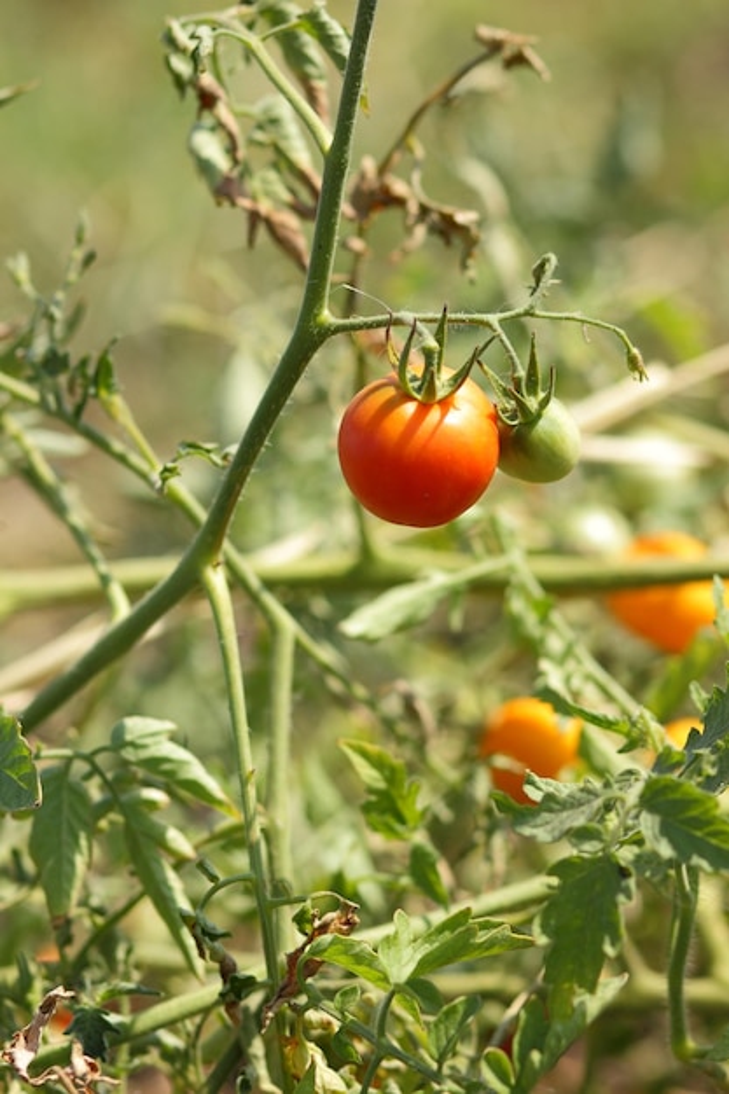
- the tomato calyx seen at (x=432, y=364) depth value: 60.5 centimeters.
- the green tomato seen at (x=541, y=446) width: 2.6 centimeters.
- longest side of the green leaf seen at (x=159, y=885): 6.0 centimeters.
